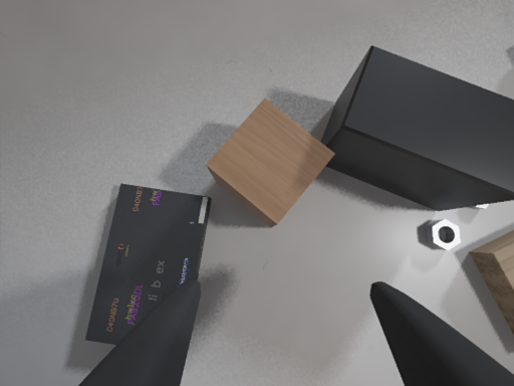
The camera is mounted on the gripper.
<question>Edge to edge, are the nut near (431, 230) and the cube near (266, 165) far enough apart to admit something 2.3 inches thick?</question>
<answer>yes</answer>
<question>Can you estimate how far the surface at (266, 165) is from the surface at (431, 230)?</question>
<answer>5.3 inches</answer>
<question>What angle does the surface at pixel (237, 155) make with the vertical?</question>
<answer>90°</answer>
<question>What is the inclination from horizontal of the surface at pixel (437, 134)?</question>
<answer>0°</answer>
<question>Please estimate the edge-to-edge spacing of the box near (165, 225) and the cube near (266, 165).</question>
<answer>0.5 inches</answer>
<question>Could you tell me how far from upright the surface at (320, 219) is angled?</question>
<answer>90°</answer>
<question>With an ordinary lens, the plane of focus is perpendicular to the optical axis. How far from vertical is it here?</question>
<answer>81°</answer>
